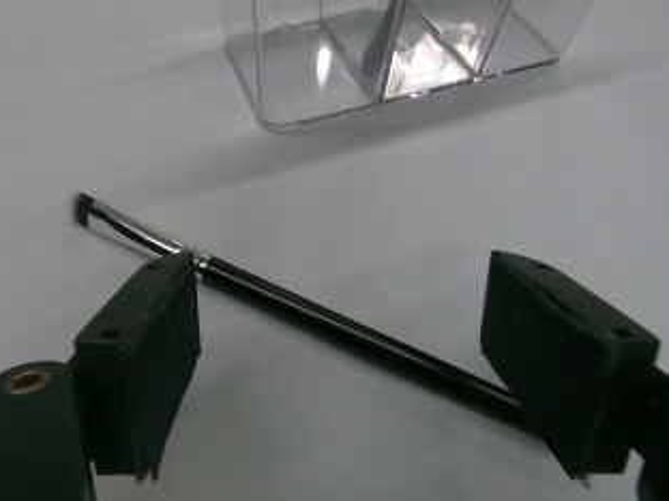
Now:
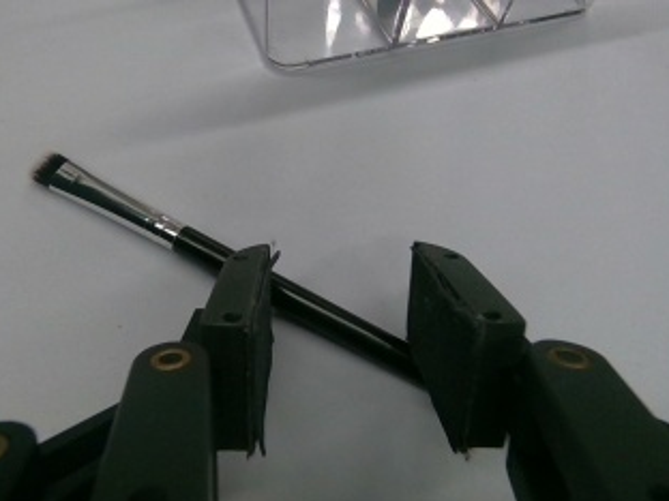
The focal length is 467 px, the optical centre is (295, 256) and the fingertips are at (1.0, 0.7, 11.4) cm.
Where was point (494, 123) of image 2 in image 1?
[477, 170]
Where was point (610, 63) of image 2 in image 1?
[583, 108]
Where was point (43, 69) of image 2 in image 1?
[60, 134]
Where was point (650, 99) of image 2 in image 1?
[625, 141]
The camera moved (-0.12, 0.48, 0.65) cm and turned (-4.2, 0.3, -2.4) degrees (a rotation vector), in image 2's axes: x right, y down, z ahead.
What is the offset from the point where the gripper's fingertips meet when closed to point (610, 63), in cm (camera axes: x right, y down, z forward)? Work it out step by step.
In image 1: (583, 108)
Lens distortion: small
Without the rotation = (583, 108) rotated by (4.2, -0.3, 2.4) degrees = (594, 83)
Shift in y = 83 - 63 = 20 px
Pixels from centre = 83 - 256 = -173 px
Depth = (focal length * move down - pixels from centre * move ahead) / shift = (467 * 0.48 - (-173) * 0.65) / 20 = (224.16 - (-112.45)) / 20 = 336.61 / 20 = 16.8 cm
Right of the camera ≈ 11.5 cm
Down from the camera ≈ -7.1 cm
From the fingertips = (right, down, depth) - fingertips = (11.5, -7.1, 16.8) - (1.0, 0.7, 11.4) = (10.5, -7.8, 5.4) cm
If I closed now, would that point be between the fingertips? no
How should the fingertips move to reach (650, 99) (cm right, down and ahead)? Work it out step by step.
In image 1: (625, 141)
Lens distortion: small
Without the rotation = (625, 141) rotated by (4.2, -0.3, 2.4) degrees = (633, 119)
Shift in y = 119 - 99 = 20 px
Pixels from centre = 119 - 256 = -137 px
Depth = (focal length * move down - pixels from centre * move ahead) / shift = (467 * 0.48 - (-137) * 0.65) / 20 = (224.16 - (-89.05)) / 20 = 313.21 / 20 = 15.7 cm
Right of the camera ≈ 12.1 cm
Down from the camera ≈ -5.4 cm
From the fingertips = (right, down, depth) - fingertips = (12.1, -5.4, 15.7) - (1.0, 0.7, 11.4) = (11.1, -6.1, 4.3) cm
If I closed now, would that point be between the fingertips? no
